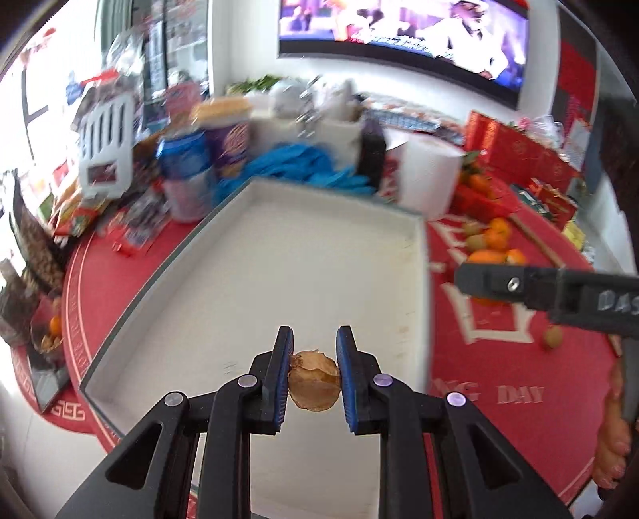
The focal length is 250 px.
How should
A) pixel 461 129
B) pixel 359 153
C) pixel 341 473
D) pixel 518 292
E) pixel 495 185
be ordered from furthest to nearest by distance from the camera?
pixel 461 129 > pixel 495 185 > pixel 359 153 > pixel 341 473 > pixel 518 292

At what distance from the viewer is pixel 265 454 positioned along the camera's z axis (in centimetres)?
11.9

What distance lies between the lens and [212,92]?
4.556 ft

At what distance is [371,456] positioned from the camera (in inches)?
4.74

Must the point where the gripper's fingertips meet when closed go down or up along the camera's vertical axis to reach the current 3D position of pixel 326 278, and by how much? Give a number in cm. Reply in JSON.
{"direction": "up", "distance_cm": 3.0}

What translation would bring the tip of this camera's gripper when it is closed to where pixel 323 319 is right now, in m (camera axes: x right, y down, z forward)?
(0.008, 0.002, 0.061)

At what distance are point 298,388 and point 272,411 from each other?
3.0 centimetres

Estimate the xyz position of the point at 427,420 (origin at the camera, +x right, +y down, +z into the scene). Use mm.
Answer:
(37, 48, 62)

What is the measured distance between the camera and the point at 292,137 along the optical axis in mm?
293

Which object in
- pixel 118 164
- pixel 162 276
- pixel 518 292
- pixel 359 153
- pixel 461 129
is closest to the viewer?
pixel 518 292

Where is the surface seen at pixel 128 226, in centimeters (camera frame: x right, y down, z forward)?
(-22.9, -5.8, 23.7)

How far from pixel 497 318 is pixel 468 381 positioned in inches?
3.38

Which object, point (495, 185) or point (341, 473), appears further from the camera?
point (495, 185)

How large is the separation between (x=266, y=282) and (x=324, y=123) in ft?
0.72

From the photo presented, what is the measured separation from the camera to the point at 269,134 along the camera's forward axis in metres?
0.30

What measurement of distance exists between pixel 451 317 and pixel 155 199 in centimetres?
37.5

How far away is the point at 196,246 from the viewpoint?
21.8cm

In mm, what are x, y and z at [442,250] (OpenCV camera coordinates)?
(154, -27, 264)

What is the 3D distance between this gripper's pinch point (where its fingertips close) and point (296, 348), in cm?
4.9

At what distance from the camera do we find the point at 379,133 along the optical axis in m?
0.29

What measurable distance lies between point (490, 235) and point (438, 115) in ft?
5.35

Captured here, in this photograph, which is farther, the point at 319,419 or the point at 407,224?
the point at 407,224

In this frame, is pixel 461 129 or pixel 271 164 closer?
pixel 271 164

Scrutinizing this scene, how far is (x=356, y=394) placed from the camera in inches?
2.92

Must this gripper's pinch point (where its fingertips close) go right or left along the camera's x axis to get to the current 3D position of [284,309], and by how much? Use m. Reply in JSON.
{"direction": "left", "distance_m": 0.023}

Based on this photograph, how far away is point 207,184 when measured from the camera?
25.4cm

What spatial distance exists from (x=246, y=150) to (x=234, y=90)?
5.973 ft
